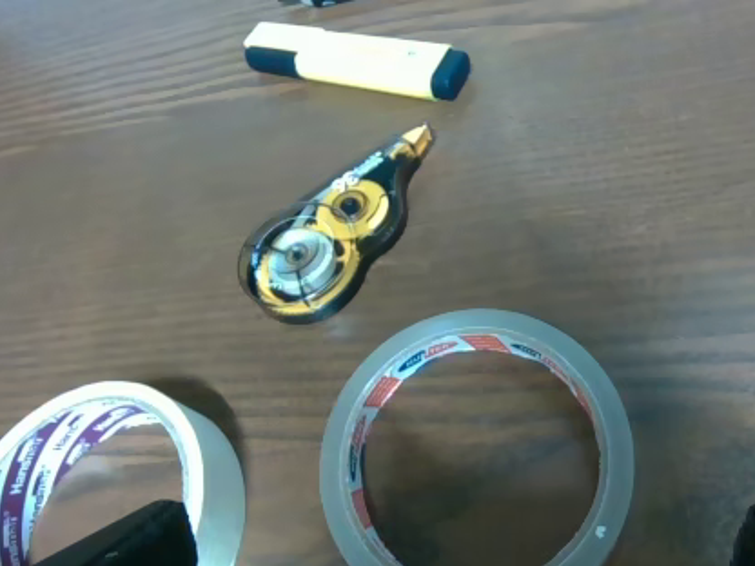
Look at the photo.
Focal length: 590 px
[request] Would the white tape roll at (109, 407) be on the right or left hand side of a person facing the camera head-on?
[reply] Right.
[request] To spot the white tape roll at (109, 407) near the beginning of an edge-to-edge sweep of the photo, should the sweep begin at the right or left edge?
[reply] Left.
